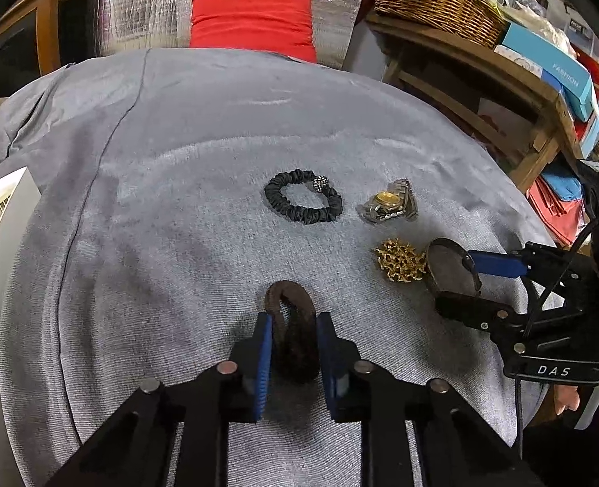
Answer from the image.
Q1. Which is further off, the spot at (194,234) or the spot at (450,430)?
A1. The spot at (194,234)

Q2. Quick check: how far is the spot at (192,86) from the spot at (257,378) in centimetres? A rough figure will do.
A2. 47 cm

Q3. From the spot at (450,430), how far is the spot at (494,280) in centimetres? A rough figure will do.
A3. 19 cm

Q4. Give me the depth of the spot at (424,283). Answer in centimetres. A rough figure will do.
A4. 16 cm

Q5. How far into the scene is the spot at (494,280), counting from the camera in centimetres? A rough figure will do.
A5. 18 cm

Q6. What is the distance between the camera and the spot at (130,126) in centimetres? A rough figure will do.
A6. 24 cm

Q7. What distance is the spot at (192,86) from the camera at in centimetres? A rough figure will do.
A7. 36 cm

Q8. How far into the scene is the spot at (257,378), counting from the camera in centimetres? A rough figure will do.
A8. 7 cm

